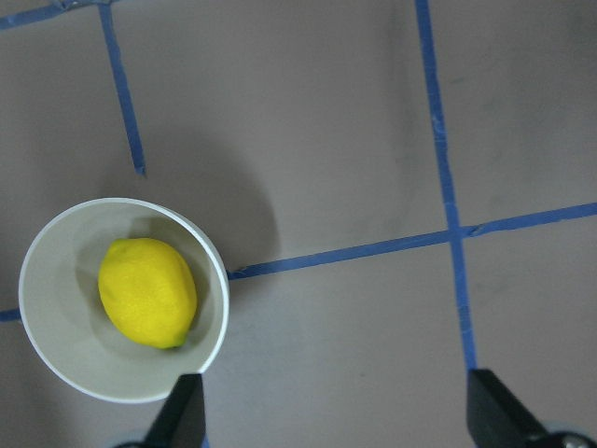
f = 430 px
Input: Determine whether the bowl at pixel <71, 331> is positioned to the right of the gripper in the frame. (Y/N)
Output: N
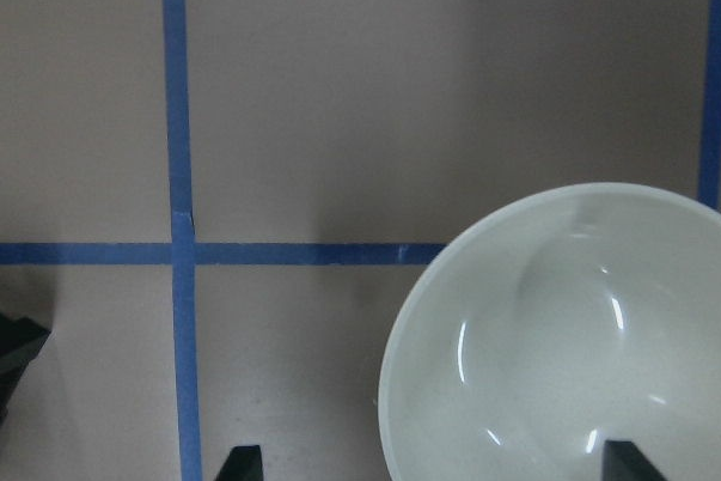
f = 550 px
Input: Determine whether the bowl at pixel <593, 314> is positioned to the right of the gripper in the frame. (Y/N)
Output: Y
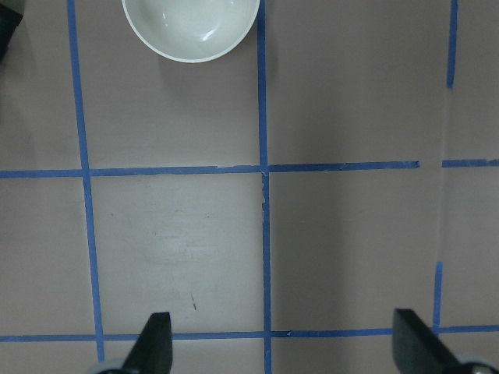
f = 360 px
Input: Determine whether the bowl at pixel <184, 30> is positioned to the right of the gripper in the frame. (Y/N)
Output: N
